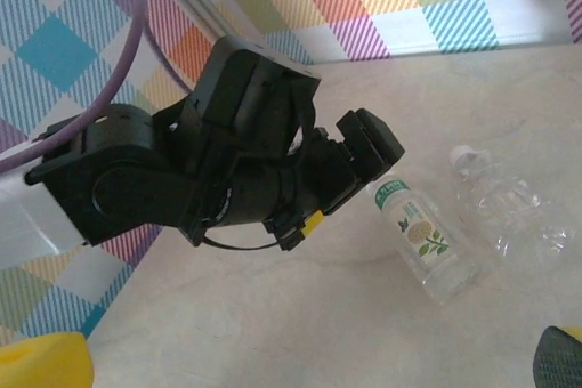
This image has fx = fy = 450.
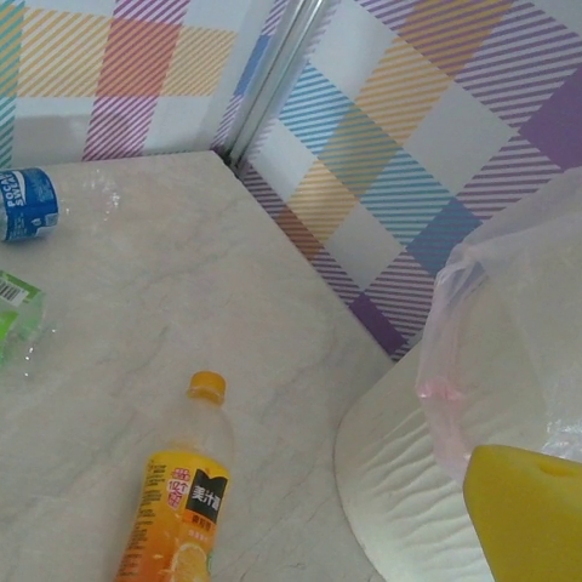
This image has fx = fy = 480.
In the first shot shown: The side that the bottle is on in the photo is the right.
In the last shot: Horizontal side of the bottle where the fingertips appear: right
